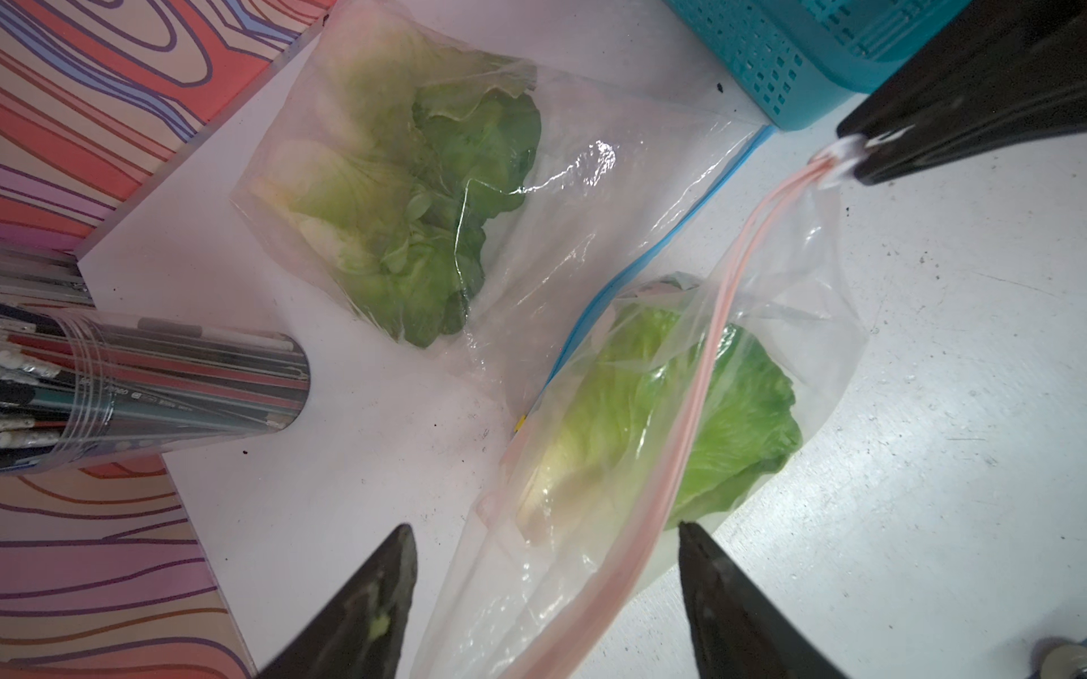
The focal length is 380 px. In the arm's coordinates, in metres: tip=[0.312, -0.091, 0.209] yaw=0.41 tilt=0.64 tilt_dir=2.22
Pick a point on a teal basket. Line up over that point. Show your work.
Teal basket: pixel (805, 52)
Spot straight below the gripper: (590, 446)
Gap right in the image ≈ 0.119 m
Gap up in the image ≈ 0.197 m
Image right, in the arm's axes = (cos(yaw), sin(yaw)) = (cos(0.41), sin(0.41)) = (0.917, 0.399)
Image up, in the arm's axes = (-sin(yaw), cos(yaw)) = (-0.399, 0.917)
Move = gap right × image right + gap up × image up = 0.119 × (0.917, 0.399) + 0.197 × (-0.399, 0.917) = (0.031, 0.228) m
New position = tip + move = (0.312, -0.091) + (0.031, 0.228) = (0.343, 0.137) m
Distance to move = √(0.031² + 0.228²) = 0.230 m
Lined up to begin with (within 0.02 m)? 0.230 ≥ 0.02, so no
